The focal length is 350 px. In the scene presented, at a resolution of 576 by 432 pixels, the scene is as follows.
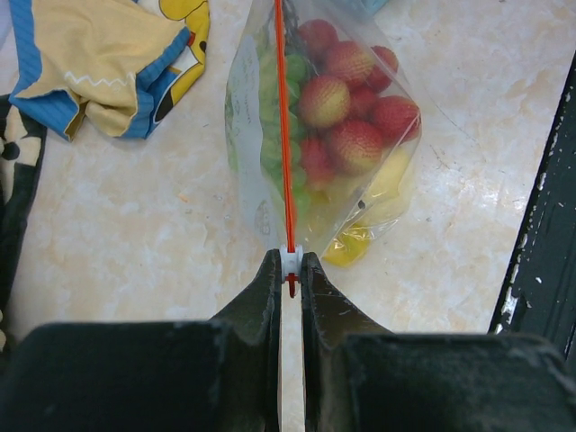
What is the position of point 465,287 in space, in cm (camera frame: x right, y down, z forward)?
(17.2, 7.0, 34.6)

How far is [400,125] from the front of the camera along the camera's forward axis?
24.2 centimetres

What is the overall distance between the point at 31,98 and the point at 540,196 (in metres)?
0.58

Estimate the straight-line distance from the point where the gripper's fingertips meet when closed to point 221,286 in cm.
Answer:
25.5

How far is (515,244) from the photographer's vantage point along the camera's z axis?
0.34 metres

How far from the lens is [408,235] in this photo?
1.191 feet

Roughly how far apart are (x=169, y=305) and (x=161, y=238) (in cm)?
7.6

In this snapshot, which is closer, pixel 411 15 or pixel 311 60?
pixel 311 60

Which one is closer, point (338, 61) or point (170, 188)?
point (338, 61)

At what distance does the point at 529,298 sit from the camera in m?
0.33

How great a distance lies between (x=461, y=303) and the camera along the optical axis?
1.130ft

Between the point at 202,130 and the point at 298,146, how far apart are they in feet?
0.72

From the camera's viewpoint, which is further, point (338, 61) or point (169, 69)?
point (169, 69)

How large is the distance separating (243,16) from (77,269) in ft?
1.21

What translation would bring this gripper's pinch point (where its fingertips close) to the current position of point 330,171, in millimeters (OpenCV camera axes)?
(25, -50, 90)

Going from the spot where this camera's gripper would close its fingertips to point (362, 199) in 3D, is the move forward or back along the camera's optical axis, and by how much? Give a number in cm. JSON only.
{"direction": "forward", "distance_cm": 9.9}

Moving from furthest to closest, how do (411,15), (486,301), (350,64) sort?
(411,15), (486,301), (350,64)

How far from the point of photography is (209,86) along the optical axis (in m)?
0.43

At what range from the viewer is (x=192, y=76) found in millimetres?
419

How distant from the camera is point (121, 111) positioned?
1.337 ft

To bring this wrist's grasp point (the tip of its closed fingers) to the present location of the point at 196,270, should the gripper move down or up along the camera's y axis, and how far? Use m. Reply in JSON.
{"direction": "down", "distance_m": 0.041}

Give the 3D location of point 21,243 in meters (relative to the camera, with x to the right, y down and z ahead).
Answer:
(-0.336, 0.033, 0.430)

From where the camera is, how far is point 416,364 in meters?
0.03

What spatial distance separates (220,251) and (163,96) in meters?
0.20

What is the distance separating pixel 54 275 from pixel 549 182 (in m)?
0.56

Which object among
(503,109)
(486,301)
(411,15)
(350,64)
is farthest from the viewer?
(411,15)

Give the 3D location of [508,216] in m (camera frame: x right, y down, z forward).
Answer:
(0.218, 0.000, 0.350)
